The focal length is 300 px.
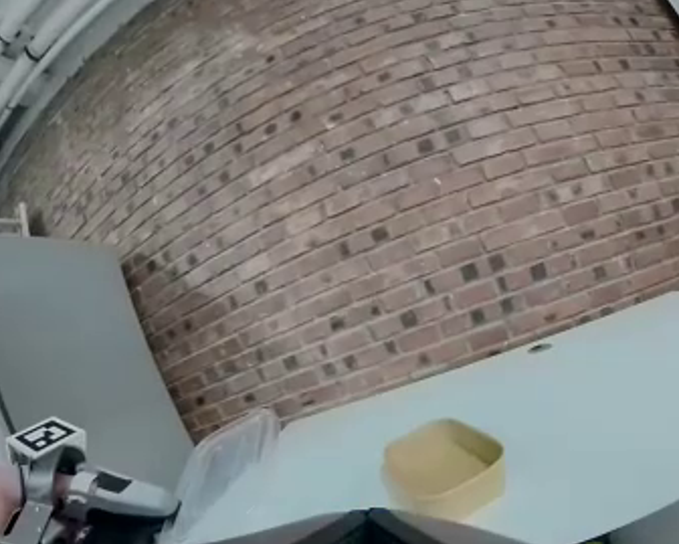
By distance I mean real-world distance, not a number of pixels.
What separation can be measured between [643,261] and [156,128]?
5.157 ft

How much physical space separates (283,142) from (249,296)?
44.8 cm

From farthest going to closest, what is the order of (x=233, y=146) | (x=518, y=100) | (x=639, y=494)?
(x=233, y=146) → (x=518, y=100) → (x=639, y=494)

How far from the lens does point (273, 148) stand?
35.37 inches

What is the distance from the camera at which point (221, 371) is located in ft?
2.987

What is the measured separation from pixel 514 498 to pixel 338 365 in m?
0.628

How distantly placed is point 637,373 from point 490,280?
436 mm

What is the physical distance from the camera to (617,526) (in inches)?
5.07

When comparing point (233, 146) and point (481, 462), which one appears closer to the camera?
point (481, 462)

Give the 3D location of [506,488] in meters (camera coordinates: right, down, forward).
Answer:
(0.181, 0.227, 0.243)

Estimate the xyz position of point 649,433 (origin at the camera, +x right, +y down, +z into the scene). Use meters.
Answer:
(0.348, 0.155, 0.205)

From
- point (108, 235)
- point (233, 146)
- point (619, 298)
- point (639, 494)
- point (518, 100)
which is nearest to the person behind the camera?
point (639, 494)

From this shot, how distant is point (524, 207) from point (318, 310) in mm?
614

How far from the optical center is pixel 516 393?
1.506 feet

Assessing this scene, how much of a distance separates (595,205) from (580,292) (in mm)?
244

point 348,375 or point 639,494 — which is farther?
point 348,375

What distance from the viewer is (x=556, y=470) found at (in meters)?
0.233

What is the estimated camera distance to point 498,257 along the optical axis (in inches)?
29.14

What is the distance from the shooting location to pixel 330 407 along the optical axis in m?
0.821

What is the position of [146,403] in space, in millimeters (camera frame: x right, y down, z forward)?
(-587, 352, 784)

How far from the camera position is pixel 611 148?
0.679 m

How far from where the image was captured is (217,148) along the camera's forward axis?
3.099 feet

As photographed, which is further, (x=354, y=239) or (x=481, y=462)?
(x=354, y=239)
